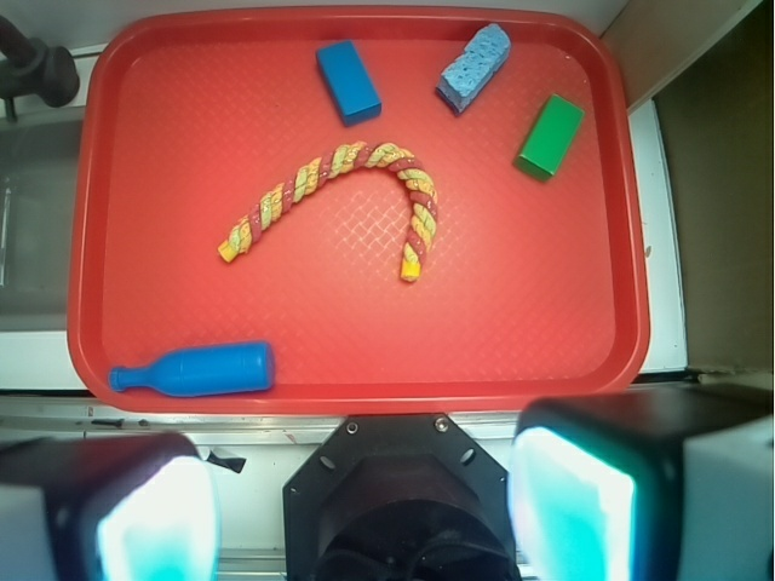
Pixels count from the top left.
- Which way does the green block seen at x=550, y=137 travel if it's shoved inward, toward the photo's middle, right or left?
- left
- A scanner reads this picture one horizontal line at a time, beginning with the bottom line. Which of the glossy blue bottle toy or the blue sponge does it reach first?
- the glossy blue bottle toy
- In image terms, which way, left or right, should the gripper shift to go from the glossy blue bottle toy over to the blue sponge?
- right
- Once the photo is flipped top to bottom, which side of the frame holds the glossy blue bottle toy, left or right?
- left
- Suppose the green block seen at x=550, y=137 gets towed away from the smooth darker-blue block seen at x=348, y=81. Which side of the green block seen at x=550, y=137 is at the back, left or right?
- left
